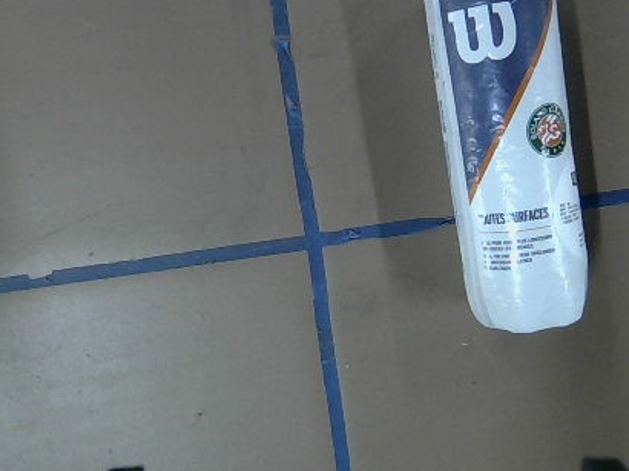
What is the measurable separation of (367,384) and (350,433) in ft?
0.124

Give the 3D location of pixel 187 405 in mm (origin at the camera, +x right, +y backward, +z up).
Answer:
(-87, -492, -117)

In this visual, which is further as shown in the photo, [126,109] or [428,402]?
[428,402]

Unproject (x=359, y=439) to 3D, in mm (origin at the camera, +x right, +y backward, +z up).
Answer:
(32, -502, -143)

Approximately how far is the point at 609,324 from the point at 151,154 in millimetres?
334

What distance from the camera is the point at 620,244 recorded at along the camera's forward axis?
48.6 centimetres

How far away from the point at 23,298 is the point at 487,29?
0.339 meters

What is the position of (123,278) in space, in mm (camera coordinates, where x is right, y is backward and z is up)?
(-128, -474, -29)

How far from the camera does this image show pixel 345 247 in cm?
47.7

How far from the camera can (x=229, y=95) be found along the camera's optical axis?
456 mm

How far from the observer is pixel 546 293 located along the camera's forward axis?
0.413m

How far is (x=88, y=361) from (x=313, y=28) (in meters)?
0.269

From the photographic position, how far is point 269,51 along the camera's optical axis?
0.453m

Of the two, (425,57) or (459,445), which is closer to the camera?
(425,57)

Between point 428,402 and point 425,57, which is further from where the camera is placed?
point 428,402

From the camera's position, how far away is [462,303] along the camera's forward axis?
48.8 cm

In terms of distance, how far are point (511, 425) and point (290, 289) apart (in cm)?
18.6

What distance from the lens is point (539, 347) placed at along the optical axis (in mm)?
496

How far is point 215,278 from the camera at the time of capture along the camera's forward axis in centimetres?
47.7

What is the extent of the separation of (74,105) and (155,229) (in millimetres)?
95

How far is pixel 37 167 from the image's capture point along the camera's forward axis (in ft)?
1.507
